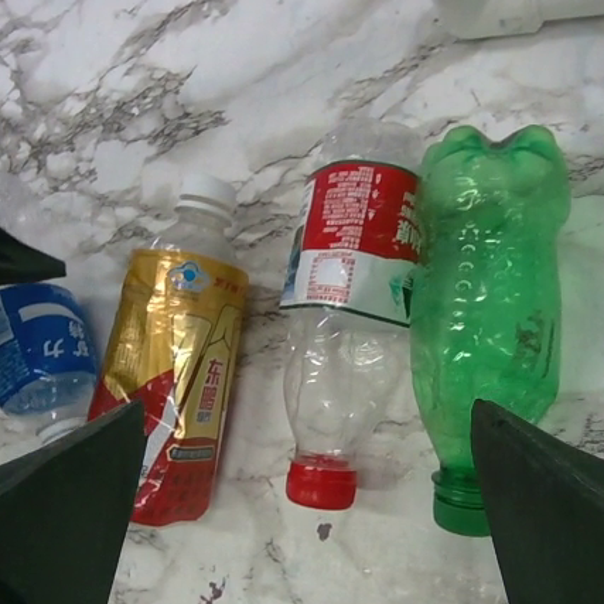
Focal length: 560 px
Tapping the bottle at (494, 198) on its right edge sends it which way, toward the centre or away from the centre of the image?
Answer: toward the centre
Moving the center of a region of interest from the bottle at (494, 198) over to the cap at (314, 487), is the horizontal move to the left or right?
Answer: left
